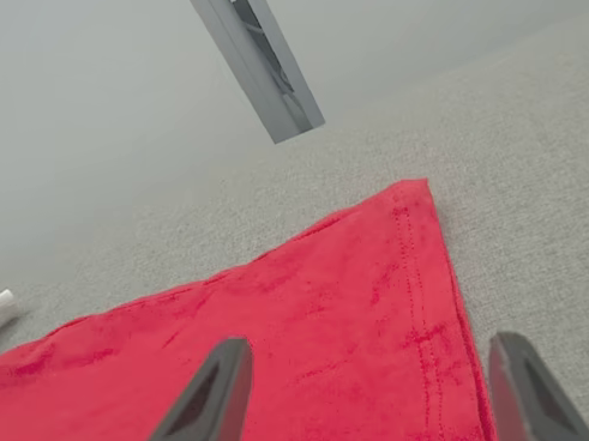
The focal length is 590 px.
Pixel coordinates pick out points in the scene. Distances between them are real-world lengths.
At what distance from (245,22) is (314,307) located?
515 mm

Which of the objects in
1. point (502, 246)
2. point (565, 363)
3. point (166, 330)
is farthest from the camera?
point (166, 330)

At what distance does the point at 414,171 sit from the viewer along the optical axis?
0.31 m

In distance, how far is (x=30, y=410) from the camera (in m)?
0.29

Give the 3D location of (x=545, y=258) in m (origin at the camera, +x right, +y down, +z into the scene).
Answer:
(0.092, 0.014, 0.211)

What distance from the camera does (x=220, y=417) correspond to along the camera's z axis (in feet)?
0.28

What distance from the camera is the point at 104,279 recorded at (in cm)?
37.7

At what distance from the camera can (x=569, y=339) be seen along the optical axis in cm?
17.9

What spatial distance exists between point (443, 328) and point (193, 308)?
13.3cm

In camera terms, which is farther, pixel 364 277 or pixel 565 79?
pixel 565 79

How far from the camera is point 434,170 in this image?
0.30 meters

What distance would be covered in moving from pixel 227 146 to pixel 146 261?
1.323 feet

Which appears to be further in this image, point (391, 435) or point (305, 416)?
point (305, 416)

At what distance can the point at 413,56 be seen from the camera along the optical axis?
68.4 cm

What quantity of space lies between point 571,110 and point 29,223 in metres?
0.75

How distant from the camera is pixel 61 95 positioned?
735 millimetres

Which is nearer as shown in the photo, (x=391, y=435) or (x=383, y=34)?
(x=391, y=435)

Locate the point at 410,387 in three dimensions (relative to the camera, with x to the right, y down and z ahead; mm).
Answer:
(38, 55, 190)

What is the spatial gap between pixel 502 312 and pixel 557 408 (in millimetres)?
124

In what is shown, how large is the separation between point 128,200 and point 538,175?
64.1 cm

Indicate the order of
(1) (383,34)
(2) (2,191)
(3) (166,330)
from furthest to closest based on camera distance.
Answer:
(2) (2,191), (1) (383,34), (3) (166,330)

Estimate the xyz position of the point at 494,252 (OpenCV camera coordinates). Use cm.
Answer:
(7.8, 1.3, 22.5)

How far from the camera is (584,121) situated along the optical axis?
0.27 metres
